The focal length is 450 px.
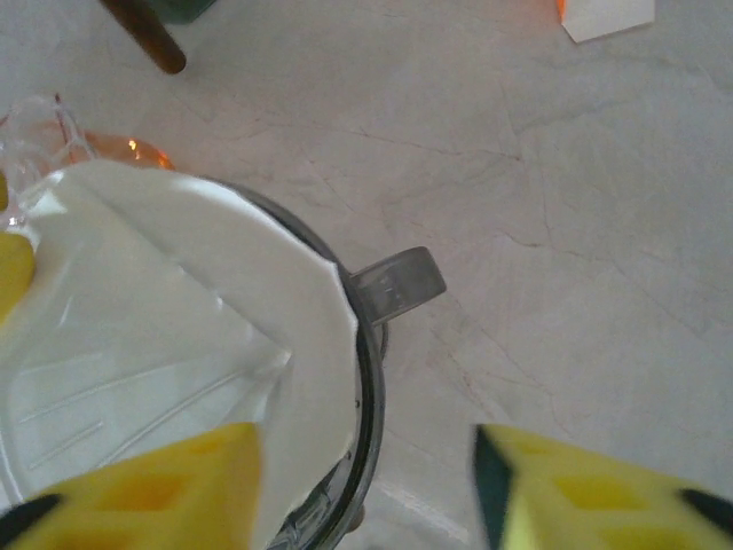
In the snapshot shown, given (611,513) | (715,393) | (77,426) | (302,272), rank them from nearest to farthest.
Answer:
(611,513) < (302,272) < (77,426) < (715,393)

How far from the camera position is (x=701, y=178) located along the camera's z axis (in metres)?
0.26

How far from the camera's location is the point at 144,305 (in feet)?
0.43

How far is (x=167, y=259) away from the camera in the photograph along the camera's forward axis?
12.6 cm

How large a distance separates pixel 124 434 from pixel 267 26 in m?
0.28

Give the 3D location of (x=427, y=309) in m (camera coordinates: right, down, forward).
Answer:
(0.042, 0.021, 0.281)

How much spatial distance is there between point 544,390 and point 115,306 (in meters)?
0.24

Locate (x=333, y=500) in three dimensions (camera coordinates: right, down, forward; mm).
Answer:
(-6, 51, 102)

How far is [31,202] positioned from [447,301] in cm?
22.2

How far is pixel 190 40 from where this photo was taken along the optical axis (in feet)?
1.04

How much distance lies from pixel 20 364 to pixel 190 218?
5.5 centimetres

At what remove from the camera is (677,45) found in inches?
10.32

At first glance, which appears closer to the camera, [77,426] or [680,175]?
[77,426]

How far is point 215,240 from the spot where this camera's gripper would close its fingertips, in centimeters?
6.1

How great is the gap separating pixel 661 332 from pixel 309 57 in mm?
278

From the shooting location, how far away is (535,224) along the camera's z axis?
0.892 feet

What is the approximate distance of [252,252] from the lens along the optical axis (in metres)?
0.11

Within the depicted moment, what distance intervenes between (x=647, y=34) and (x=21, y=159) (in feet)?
1.16

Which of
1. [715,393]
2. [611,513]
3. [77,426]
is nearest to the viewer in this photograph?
[611,513]

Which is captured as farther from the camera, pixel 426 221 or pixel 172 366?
pixel 426 221

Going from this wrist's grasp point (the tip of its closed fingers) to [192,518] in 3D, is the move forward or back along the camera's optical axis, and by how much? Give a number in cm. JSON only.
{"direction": "back", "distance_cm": 3.3}

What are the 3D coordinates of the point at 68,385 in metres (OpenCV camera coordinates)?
(-0.079, 0.029, 0.121)

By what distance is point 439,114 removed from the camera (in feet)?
0.93

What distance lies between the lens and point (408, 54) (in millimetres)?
290

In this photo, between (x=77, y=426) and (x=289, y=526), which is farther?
(x=77, y=426)

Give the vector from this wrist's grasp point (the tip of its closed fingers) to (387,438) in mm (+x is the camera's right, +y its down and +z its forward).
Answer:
(15, 67, 190)

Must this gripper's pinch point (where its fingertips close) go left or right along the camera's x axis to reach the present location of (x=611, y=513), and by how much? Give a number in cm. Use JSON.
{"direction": "right", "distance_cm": 3.1}
